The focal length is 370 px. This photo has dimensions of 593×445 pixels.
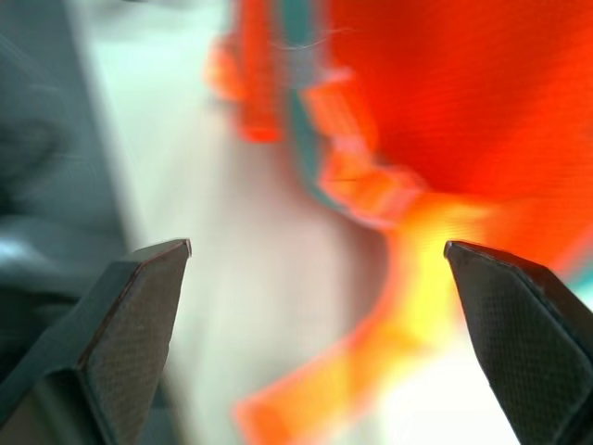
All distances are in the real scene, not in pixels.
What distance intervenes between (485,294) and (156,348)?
0.244 ft

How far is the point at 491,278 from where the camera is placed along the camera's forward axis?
80mm

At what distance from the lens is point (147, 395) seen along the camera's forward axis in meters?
0.076

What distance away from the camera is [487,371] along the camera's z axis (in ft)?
0.264

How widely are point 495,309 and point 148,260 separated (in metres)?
0.075

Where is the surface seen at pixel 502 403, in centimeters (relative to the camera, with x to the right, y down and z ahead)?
(4.4, 3.7, 7.5)

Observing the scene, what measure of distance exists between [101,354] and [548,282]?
0.263 feet

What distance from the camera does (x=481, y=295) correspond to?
8.4 cm

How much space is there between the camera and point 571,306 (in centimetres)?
6.3

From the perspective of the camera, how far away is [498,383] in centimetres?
7.6

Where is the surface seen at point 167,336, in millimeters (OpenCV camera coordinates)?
(-31, 28, 90)

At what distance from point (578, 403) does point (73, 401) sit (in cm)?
8.0

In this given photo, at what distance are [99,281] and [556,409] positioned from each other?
3.37 inches

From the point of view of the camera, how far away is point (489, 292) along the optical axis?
81mm

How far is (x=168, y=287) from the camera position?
0.284 ft

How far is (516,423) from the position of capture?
7.0 centimetres

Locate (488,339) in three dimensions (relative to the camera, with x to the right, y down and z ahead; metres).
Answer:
(0.044, 0.026, 0.081)
